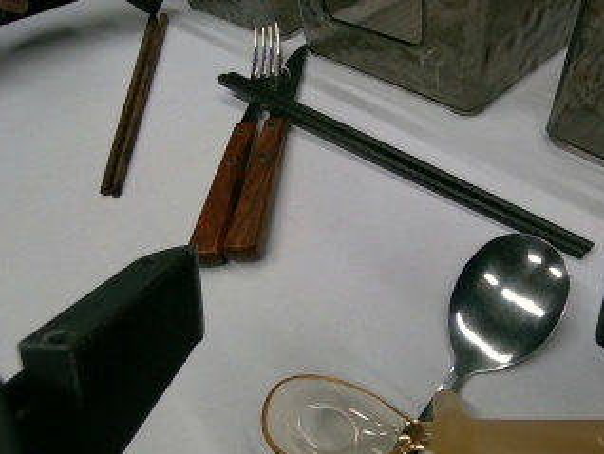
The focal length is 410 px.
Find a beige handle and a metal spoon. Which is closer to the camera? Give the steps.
Beige handle: pixel (464, 435), depth ≈ 11.5 cm
Metal spoon: pixel (511, 287), depth ≈ 14.1 cm
Comparison: 11.5 < 14.1
Closer to the camera: beige handle
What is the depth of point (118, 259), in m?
0.192
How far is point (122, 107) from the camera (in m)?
0.290
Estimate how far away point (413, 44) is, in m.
0.224
